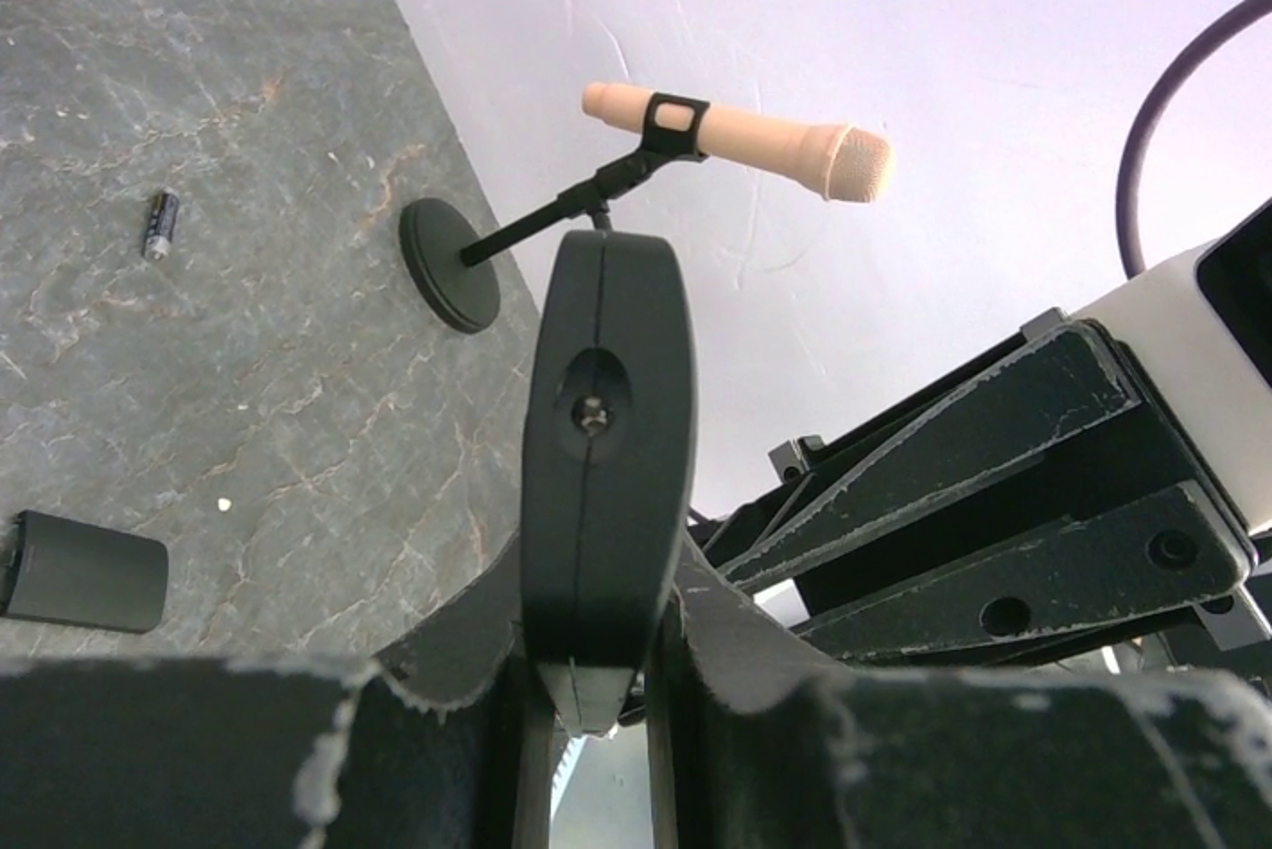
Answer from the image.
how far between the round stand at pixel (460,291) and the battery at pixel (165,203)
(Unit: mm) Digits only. 258
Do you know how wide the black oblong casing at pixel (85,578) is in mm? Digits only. 37
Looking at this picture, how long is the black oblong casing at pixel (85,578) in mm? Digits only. 56
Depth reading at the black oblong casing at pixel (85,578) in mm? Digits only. 288
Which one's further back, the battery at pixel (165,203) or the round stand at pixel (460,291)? round stand
